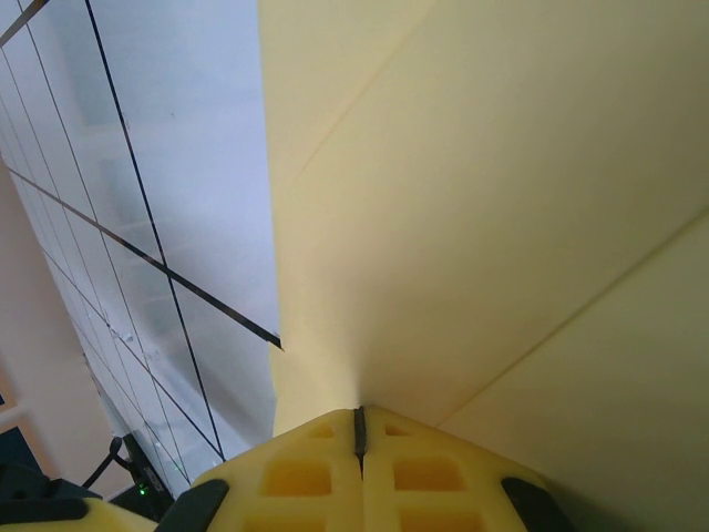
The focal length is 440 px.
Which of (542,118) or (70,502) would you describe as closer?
(542,118)

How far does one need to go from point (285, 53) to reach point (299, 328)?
0.194ft

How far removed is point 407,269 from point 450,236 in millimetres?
11

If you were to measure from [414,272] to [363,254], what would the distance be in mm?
11

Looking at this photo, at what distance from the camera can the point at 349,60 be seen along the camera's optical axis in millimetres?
63

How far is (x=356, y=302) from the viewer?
83 mm

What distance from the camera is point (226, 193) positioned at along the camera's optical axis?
4.23 inches

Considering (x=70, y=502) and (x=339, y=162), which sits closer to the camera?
(x=339, y=162)

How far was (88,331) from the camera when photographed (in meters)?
0.49

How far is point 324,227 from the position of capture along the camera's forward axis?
0.08 meters

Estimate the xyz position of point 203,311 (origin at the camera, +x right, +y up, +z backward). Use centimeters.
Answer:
(-5.3, -1.5, -15.5)

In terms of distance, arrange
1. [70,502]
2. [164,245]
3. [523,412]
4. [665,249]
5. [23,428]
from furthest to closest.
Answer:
[23,428], [164,245], [70,502], [523,412], [665,249]

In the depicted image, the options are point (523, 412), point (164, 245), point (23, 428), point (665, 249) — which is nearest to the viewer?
point (665, 249)

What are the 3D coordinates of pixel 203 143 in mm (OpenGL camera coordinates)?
(-37, 31, -108)

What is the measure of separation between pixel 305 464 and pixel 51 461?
83.2cm

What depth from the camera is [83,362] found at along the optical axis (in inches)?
26.65

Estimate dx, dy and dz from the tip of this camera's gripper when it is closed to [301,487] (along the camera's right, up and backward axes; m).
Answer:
(-0.011, -0.002, 0.021)

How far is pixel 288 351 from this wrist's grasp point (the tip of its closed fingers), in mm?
31

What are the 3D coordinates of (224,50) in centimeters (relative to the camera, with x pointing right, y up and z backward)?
(-2.6, 4.4, -8.6)

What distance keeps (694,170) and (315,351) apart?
0.08m

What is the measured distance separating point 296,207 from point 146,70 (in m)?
0.07

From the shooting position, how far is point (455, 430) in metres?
0.07

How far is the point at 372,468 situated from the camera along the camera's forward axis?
6.6 centimetres

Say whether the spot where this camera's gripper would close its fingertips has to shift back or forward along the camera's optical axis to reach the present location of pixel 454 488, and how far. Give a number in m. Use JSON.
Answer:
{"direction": "back", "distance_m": 0.025}

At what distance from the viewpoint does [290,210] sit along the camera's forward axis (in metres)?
0.09

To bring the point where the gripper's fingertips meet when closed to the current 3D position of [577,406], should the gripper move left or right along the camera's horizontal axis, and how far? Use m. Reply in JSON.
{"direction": "right", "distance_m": 0.026}

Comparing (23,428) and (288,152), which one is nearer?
(288,152)
